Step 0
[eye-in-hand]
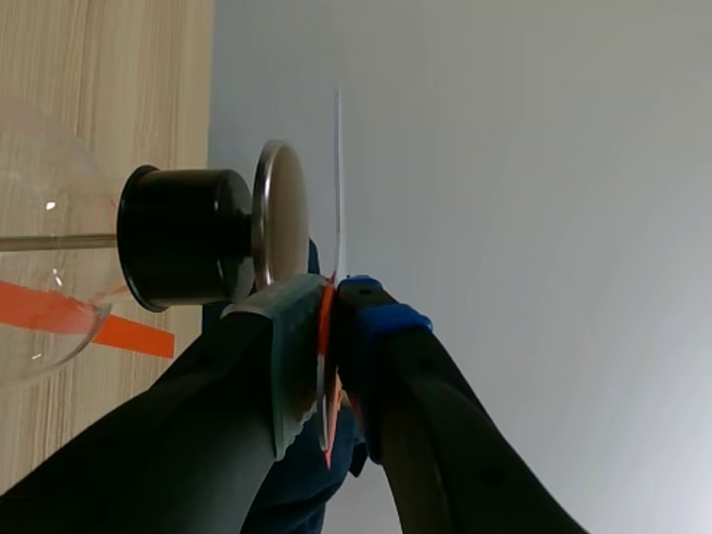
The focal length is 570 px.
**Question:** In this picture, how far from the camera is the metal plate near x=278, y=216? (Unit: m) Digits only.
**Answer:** 0.144

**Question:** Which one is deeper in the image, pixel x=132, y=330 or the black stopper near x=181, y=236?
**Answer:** pixel x=132, y=330

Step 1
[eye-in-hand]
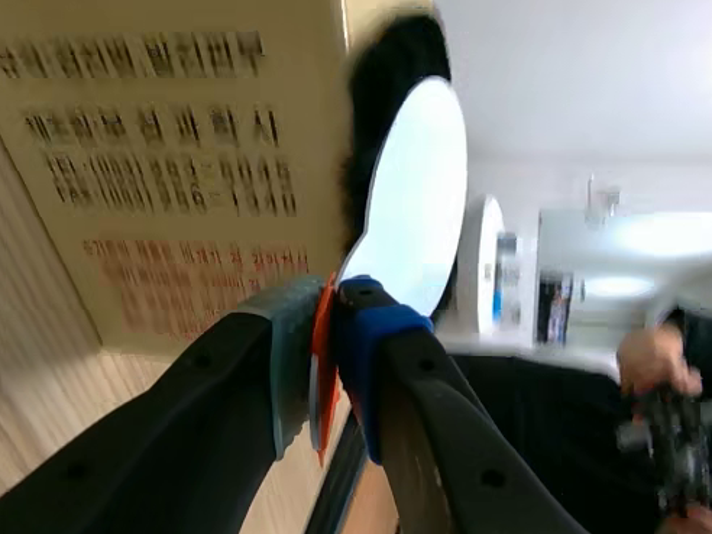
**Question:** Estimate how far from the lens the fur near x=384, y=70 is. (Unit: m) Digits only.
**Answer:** 0.126

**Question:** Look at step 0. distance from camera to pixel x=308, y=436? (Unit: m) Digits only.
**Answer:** 0.551

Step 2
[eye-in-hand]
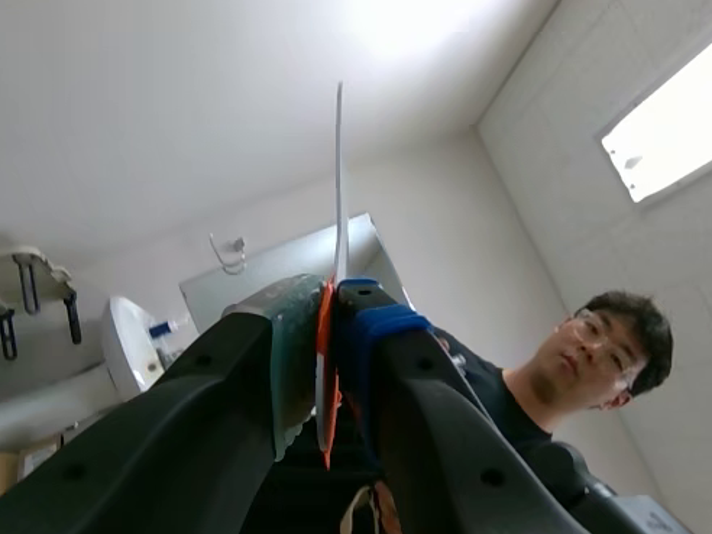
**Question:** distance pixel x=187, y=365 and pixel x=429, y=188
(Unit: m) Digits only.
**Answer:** 2.520

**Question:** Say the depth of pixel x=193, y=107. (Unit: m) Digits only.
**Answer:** 1.626

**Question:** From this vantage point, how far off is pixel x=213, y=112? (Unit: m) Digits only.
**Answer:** 1.685

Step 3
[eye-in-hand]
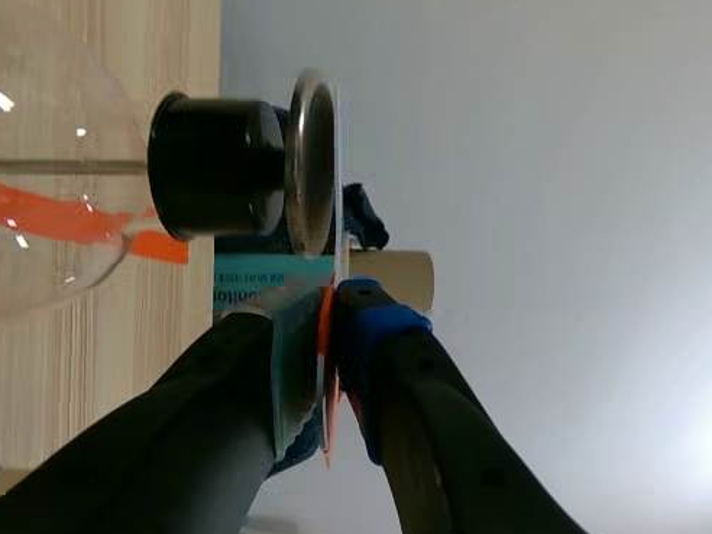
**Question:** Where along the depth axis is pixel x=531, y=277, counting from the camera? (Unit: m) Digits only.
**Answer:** 1.189

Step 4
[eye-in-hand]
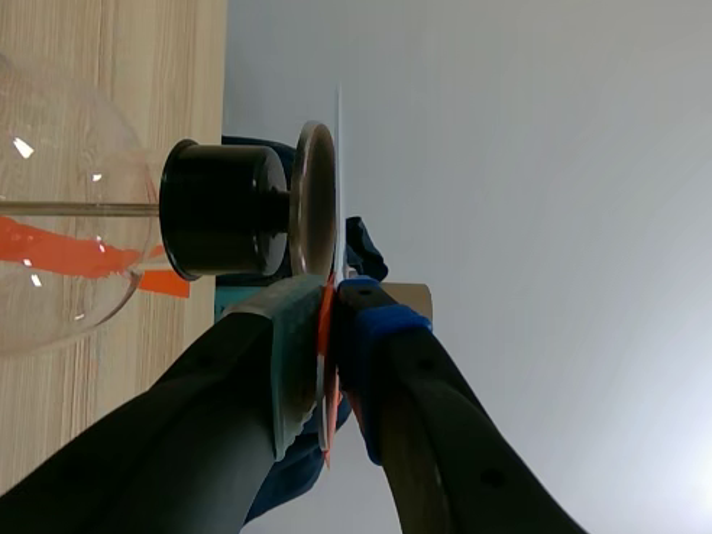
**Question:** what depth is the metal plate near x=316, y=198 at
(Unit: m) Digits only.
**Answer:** 0.146

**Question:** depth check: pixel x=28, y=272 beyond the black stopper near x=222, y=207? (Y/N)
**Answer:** Y.

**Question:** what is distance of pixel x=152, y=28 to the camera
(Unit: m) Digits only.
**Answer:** 0.403

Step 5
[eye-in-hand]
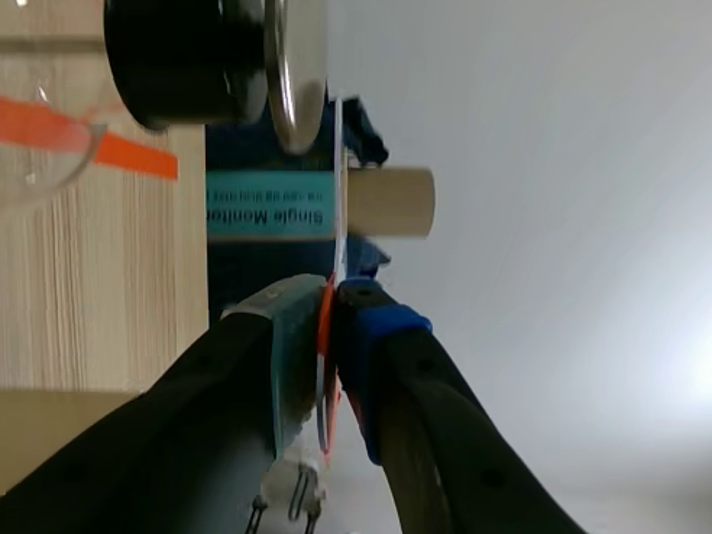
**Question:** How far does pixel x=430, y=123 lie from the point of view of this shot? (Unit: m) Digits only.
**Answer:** 1.069

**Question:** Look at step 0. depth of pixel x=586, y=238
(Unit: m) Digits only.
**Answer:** 1.039

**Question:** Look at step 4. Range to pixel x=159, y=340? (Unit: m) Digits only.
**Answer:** 0.411

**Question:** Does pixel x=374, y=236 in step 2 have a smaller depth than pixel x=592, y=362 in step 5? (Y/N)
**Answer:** N.

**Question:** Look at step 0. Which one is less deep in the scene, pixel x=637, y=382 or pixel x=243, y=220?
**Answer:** pixel x=243, y=220

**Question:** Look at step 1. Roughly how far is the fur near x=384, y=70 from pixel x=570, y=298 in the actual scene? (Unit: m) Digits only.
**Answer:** 2.714

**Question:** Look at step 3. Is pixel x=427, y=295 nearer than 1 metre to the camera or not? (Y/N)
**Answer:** Y.

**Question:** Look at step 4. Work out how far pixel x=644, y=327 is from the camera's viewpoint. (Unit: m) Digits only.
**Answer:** 1.190

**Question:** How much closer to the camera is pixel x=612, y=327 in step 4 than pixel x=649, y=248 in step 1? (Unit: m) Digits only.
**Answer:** 1.250

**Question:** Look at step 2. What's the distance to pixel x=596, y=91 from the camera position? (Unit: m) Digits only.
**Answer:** 1.799

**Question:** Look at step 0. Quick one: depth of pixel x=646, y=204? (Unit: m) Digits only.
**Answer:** 1.005

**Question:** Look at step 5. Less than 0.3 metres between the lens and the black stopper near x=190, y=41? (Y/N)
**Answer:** Y.

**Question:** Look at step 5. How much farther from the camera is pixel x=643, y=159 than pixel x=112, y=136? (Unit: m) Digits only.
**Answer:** 0.728

